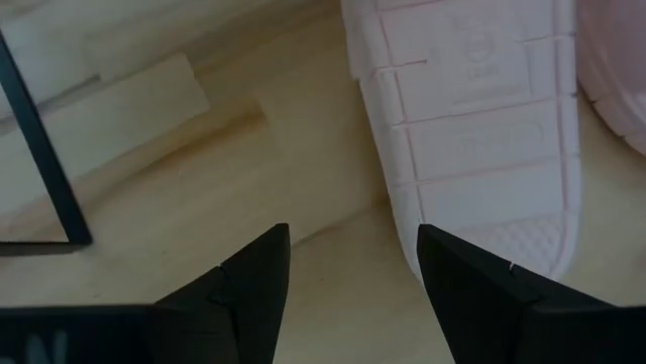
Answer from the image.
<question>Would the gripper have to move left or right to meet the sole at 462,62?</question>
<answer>right</answer>
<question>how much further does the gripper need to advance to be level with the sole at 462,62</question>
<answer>about 4.8 cm</answer>
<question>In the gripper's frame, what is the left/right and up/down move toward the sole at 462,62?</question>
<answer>4.7 cm right / 5.7 cm up</answer>
